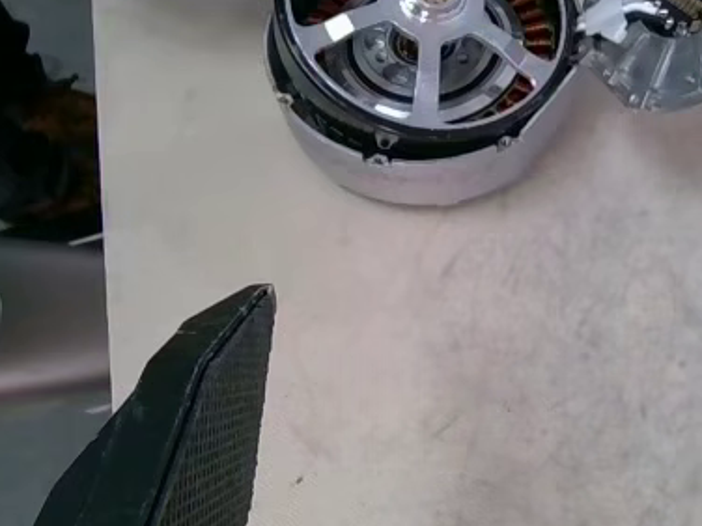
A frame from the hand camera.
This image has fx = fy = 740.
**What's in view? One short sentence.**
A motor-like part with copper windings, a clear plastic piece beside it, a pale work surface and a dark gripper finger.

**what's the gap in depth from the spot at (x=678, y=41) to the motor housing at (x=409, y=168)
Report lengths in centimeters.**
Around 3 centimeters, I think.

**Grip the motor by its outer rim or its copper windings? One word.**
Rim

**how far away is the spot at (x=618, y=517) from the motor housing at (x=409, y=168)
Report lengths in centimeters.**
That's roughly 10 centimeters.

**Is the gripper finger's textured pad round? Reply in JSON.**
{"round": false, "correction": "The pad tapers to a narrow tip."}

